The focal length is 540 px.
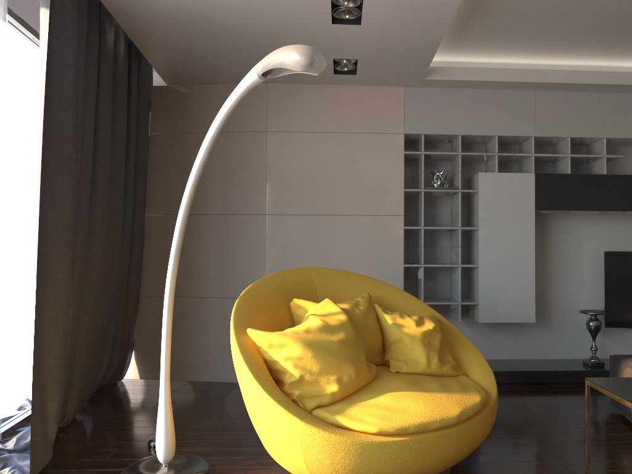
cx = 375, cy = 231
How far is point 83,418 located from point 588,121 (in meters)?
4.50

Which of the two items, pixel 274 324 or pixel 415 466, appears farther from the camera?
pixel 274 324

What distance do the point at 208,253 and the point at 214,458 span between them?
2.05 meters

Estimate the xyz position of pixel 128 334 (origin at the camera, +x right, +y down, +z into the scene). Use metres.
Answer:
(-1.96, 0.82, 4.29)

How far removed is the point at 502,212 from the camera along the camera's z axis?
4.65m

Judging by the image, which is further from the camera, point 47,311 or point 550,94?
point 550,94

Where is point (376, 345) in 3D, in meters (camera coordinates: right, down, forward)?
(0.00, 0.63, 2.99)

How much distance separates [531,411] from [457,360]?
0.95 m

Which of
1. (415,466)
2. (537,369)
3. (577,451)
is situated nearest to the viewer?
(415,466)

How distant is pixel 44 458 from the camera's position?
2656 millimetres

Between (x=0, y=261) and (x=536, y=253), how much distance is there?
4110mm

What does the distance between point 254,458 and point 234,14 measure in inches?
99.3

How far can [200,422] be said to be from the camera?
346cm

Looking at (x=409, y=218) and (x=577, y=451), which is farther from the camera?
(x=409, y=218)

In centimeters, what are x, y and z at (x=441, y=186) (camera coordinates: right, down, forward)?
(61, -41, 499)

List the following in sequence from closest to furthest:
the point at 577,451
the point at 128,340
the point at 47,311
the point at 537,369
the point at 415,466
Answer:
the point at 415,466
the point at 47,311
the point at 577,451
the point at 128,340
the point at 537,369

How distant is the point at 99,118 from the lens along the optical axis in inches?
136

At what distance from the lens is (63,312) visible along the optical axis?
113 inches

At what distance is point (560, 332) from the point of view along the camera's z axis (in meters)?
5.04

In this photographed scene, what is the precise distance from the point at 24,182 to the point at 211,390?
198 cm

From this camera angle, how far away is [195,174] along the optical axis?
2397 millimetres

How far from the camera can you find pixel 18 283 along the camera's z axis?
3.35m

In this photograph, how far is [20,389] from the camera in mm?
3393
